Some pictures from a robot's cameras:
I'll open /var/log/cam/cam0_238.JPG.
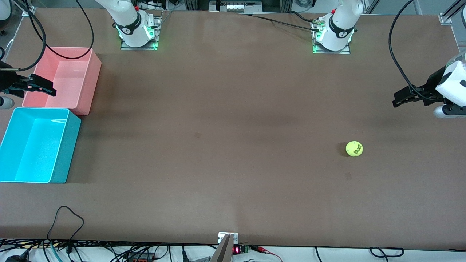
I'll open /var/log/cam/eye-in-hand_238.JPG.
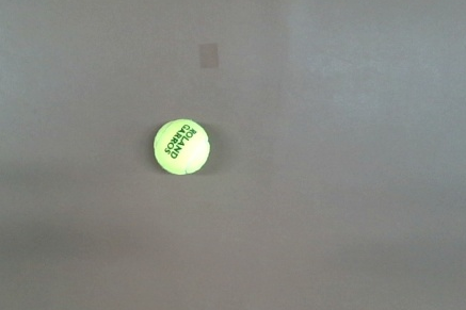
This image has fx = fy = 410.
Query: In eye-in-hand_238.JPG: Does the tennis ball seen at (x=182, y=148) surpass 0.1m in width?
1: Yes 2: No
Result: 2
